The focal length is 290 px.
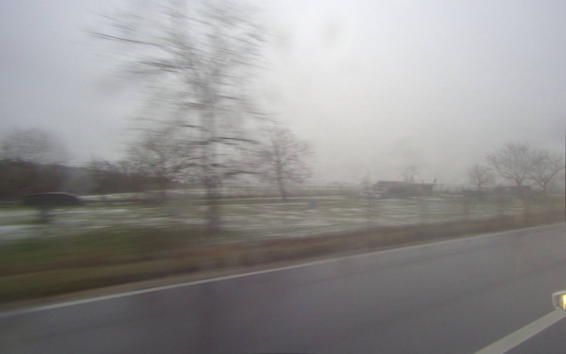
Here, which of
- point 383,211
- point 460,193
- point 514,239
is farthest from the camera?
point 383,211

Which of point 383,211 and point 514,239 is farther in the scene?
point 383,211

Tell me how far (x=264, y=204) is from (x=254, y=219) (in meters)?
12.1

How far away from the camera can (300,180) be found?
13.3 metres

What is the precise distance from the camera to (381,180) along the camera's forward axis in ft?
206

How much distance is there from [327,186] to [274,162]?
4450 centimetres

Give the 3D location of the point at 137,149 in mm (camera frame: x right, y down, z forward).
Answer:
(-7207, -1405, 14202)

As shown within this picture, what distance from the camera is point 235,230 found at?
14.4m

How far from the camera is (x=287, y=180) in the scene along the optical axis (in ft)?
43.6

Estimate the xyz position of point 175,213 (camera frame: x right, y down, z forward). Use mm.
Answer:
(-3075, 928, 8118)

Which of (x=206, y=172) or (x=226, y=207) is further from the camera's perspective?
(x=226, y=207)

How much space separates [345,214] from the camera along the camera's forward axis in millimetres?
21791

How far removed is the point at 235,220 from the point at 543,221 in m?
15.7

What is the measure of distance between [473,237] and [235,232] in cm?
951

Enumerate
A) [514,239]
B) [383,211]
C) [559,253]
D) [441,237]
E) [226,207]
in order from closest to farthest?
[559,253] < [441,237] < [514,239] < [383,211] < [226,207]

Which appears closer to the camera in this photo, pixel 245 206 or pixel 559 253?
pixel 559 253

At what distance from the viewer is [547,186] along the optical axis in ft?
74.3

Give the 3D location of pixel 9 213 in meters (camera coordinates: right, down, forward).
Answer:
(-20.61, 2.48, 21.69)

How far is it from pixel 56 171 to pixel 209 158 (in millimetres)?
29274

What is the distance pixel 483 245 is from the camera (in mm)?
7117

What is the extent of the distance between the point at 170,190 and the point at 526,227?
12.3 metres

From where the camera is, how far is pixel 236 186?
15.6 m

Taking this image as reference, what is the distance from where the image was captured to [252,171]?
1342cm
